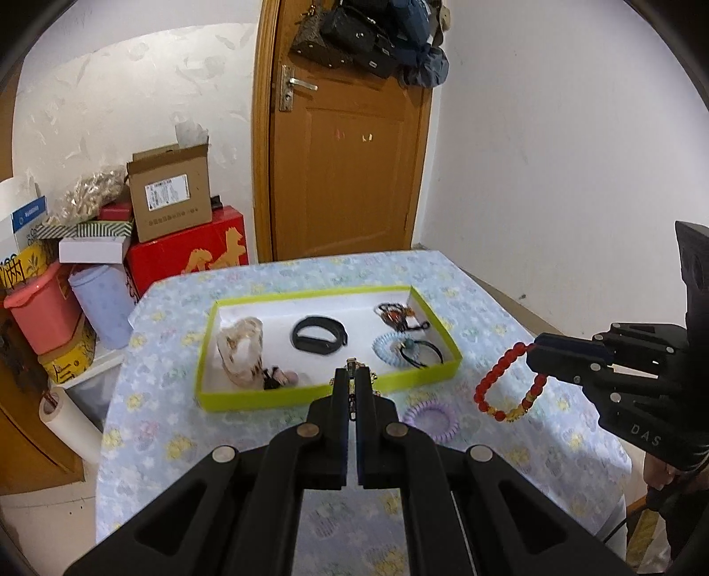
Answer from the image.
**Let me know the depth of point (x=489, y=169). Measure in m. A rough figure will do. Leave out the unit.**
1.08

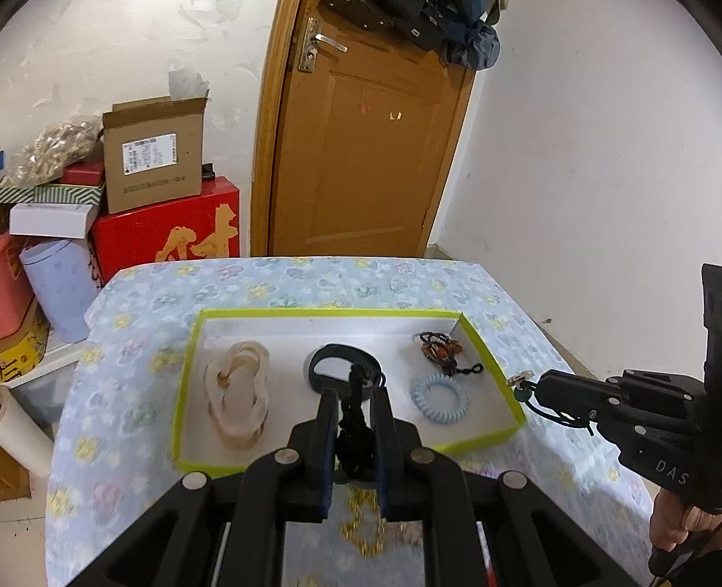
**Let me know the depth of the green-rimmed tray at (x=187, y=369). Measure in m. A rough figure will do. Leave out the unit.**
0.20

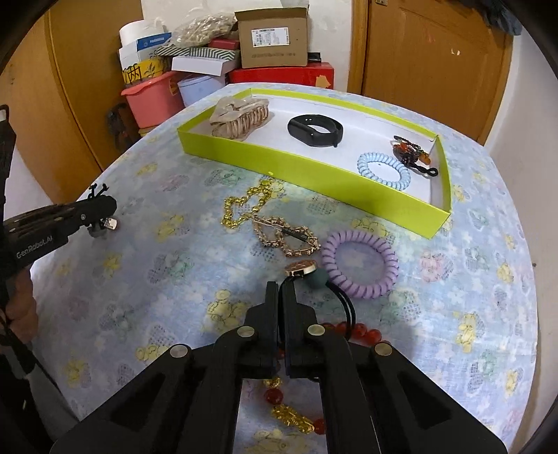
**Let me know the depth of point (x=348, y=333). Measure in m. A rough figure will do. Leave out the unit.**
0.11

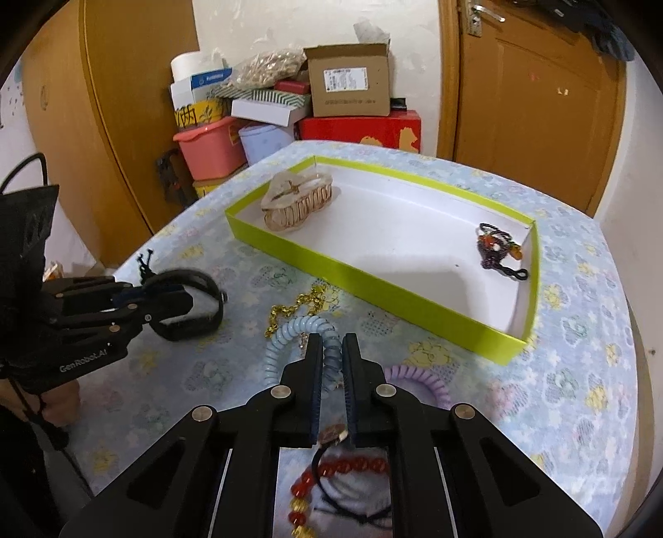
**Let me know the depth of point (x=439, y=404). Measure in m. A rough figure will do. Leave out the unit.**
0.13

